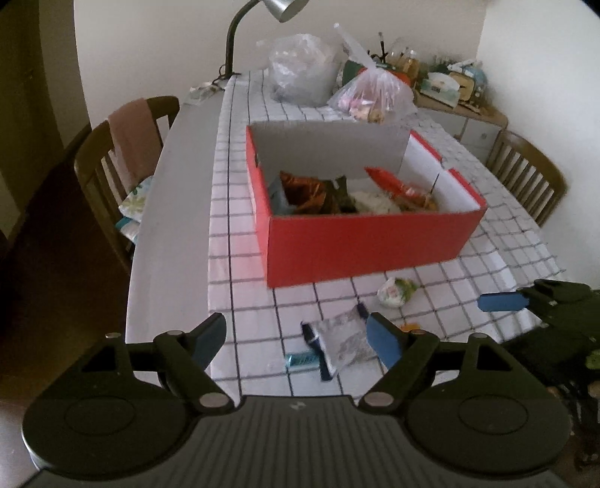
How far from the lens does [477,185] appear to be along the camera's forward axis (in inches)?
20.78

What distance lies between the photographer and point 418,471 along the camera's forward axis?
35 millimetres

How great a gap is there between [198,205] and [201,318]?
191mm

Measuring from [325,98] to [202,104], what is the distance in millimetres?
356

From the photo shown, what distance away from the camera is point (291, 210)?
32.2cm

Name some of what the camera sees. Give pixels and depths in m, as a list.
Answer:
- tiny teal sweet (302, 360): 0.248 m
- red cardboard box (368, 240): 0.278 m
- small white-and-green packet (395, 292): 0.308 m
- desk lamp (285, 8): 0.565 m
- cluttered cabinet (454, 94): 0.882 m

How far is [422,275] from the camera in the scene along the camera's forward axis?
0.348m

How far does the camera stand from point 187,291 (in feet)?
0.994

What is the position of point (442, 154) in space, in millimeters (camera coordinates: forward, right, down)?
(612, 367, -242)

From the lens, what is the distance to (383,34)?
0.894 m

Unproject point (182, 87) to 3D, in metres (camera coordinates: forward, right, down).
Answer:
(0.904, -0.449, -0.641)

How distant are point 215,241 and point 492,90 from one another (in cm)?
150.1

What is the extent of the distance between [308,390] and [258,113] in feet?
2.130

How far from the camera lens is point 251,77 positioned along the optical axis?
2.672 ft

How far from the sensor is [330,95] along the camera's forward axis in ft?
2.371

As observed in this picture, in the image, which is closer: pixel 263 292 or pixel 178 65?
pixel 263 292

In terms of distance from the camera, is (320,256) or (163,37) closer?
(320,256)

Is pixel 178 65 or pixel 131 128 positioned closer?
pixel 131 128
